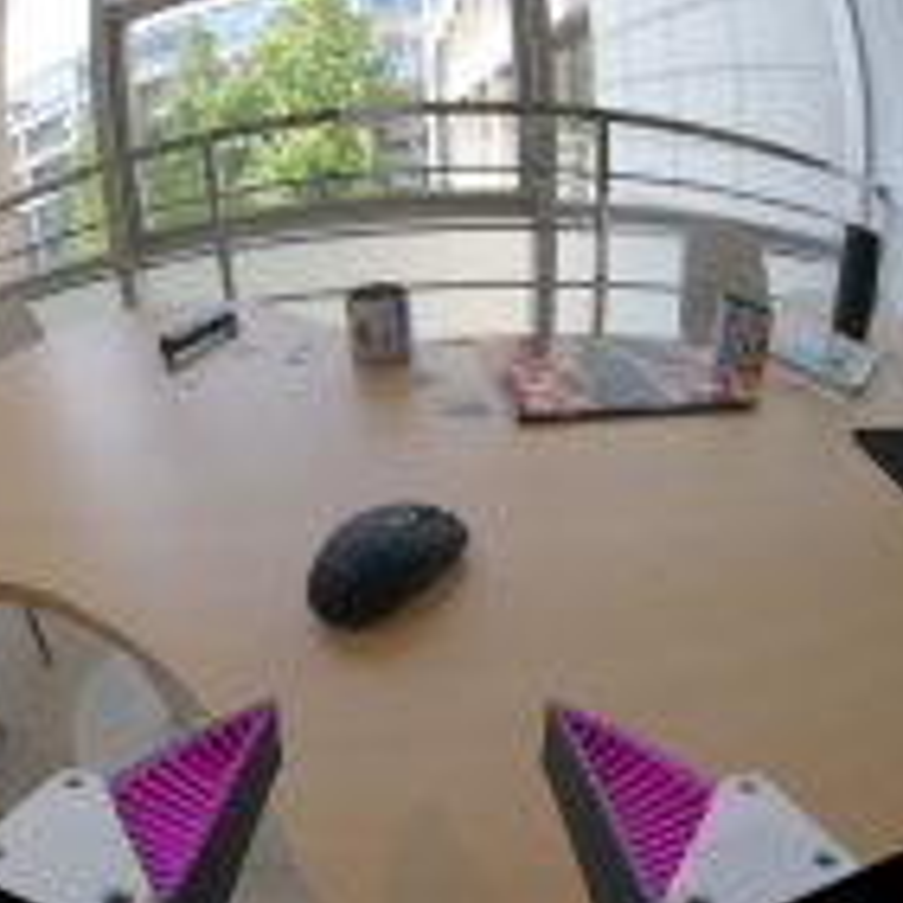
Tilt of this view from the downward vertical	58 degrees
